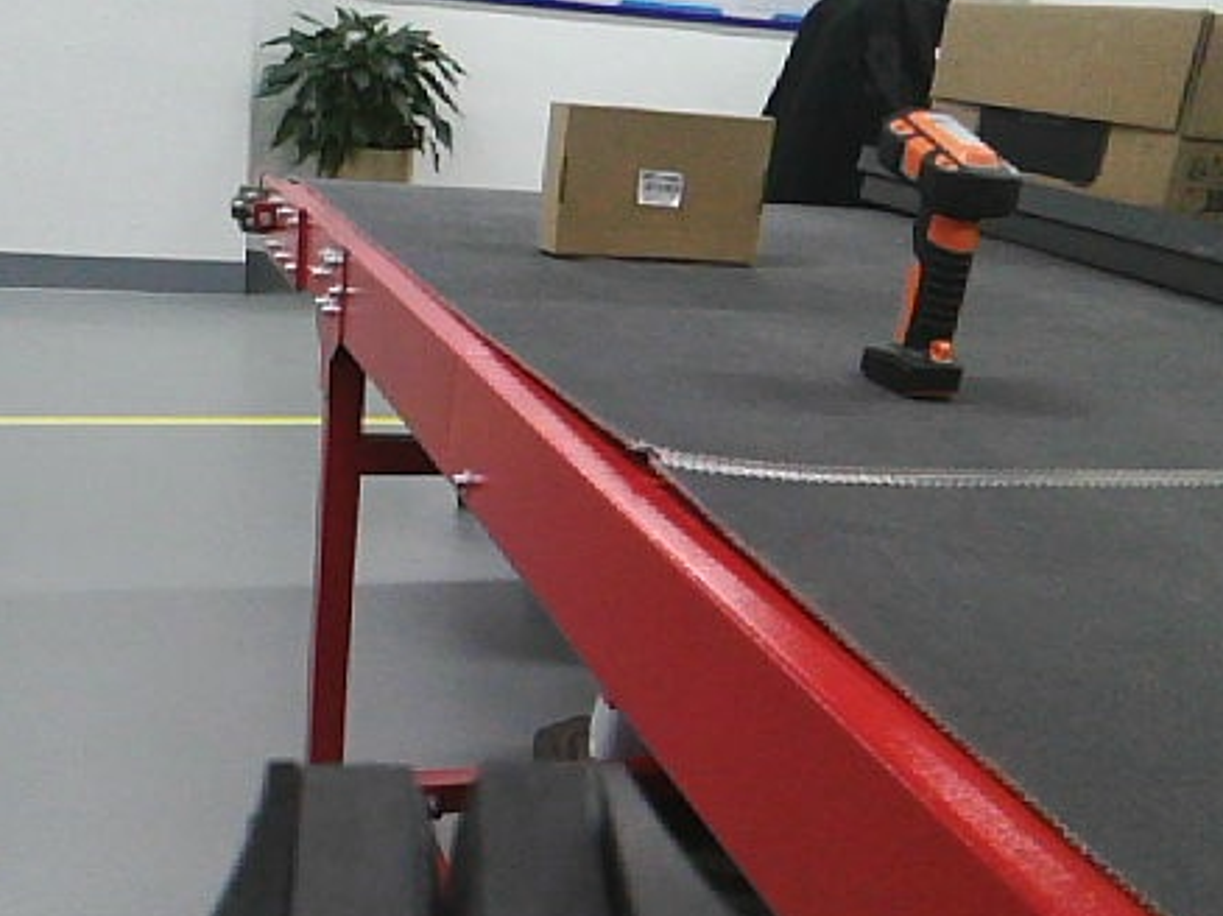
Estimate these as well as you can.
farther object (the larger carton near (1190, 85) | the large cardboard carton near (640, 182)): the larger carton
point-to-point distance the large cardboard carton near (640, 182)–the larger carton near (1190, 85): 55.8cm
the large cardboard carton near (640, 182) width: 10.9cm
